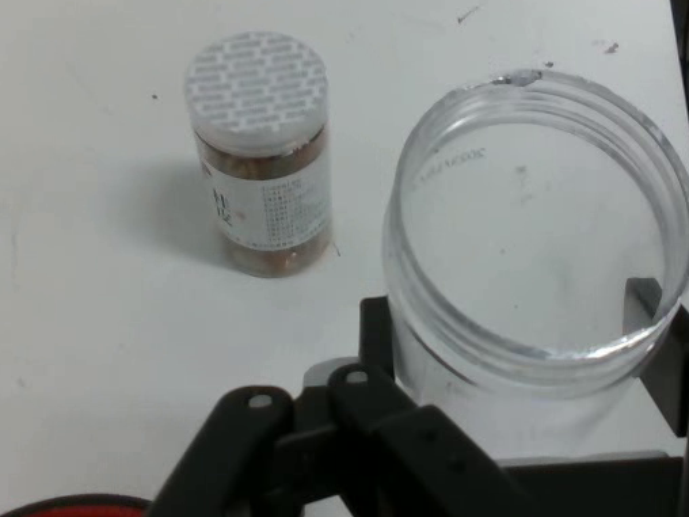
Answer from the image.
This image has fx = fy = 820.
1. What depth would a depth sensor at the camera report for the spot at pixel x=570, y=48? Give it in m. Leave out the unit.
0.542
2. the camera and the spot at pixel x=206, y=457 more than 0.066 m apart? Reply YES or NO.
YES
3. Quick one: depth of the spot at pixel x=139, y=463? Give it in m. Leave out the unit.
0.391
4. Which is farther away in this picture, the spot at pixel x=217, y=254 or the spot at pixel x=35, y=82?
spot at pixel x=35, y=82
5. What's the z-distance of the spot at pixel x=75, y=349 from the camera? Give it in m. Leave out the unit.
0.423
